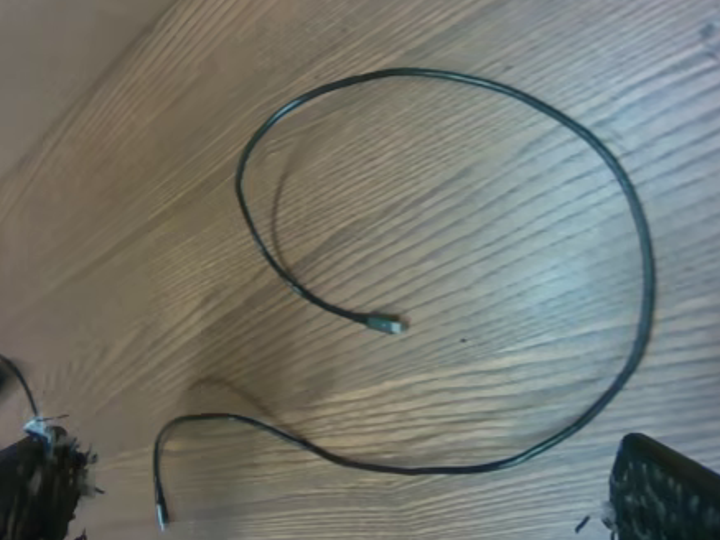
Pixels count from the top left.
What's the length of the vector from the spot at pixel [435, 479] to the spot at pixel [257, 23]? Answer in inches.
It's about 14.9 inches.
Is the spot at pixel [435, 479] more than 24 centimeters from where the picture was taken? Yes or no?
Yes.
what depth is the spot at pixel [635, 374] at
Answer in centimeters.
Somewhere near 31.0 centimeters.
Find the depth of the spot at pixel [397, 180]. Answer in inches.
It's roughly 14.9 inches from the lens.
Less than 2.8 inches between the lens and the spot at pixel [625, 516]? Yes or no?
No.
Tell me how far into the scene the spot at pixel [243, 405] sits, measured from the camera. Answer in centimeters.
48.4 centimeters, roughly.
